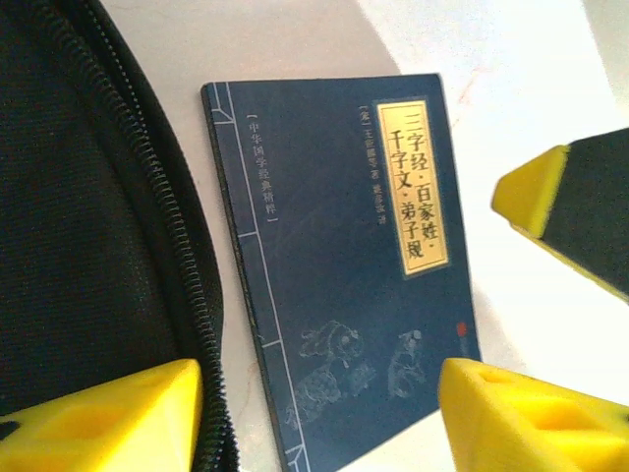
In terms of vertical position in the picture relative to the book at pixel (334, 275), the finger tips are further down.
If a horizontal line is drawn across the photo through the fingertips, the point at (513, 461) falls below it.
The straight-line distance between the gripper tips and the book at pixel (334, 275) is 3.8 in.
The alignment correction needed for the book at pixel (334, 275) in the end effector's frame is 0.3 in to the right and 1.2 in down.
